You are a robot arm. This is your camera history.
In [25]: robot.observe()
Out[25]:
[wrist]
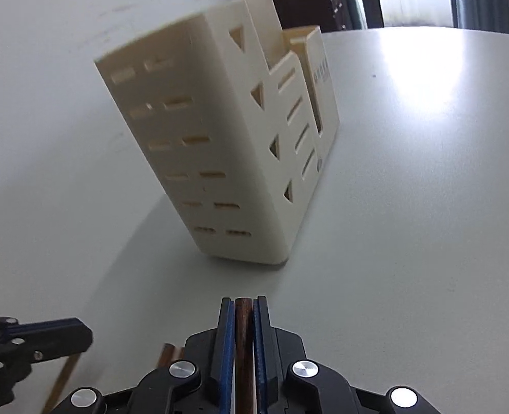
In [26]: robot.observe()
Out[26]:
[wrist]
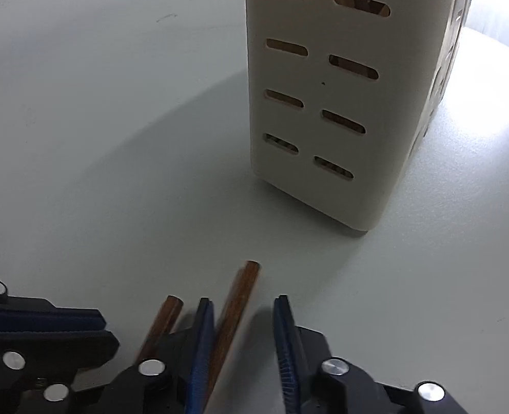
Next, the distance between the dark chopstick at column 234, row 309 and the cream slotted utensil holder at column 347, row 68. About 11.6 cm
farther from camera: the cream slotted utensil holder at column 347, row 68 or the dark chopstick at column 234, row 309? The dark chopstick
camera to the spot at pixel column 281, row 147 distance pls About 15.7 cm
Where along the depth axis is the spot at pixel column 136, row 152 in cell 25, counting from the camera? About 45.5 cm
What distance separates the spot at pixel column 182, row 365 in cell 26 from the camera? About 7.9 cm
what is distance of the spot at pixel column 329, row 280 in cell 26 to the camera About 16.5 cm
